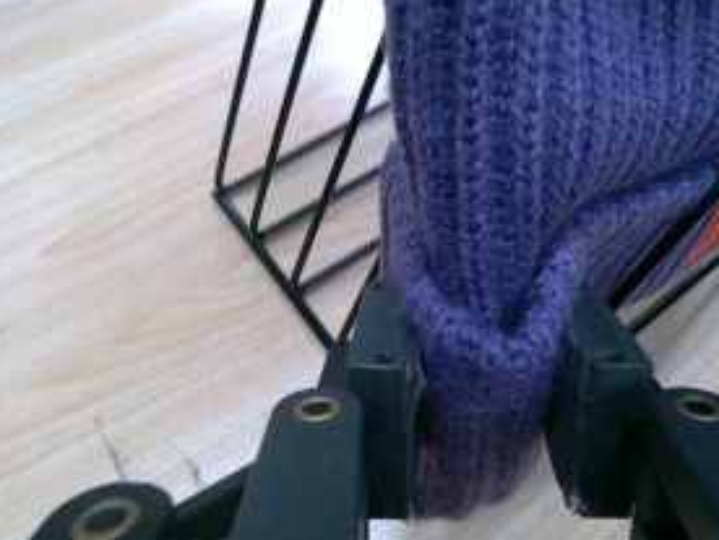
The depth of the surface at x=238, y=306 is 9.1 inches.
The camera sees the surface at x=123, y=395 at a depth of 8.5 inches.
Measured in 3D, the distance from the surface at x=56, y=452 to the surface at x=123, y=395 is 1.1 inches.
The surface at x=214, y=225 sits 9.9 inches from the camera.
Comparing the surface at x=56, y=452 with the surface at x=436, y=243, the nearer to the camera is the surface at x=436, y=243.
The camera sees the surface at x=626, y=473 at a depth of 2.8 inches.
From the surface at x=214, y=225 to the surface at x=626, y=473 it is 8.3 inches.
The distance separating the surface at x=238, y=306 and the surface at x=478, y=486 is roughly 6.2 inches.
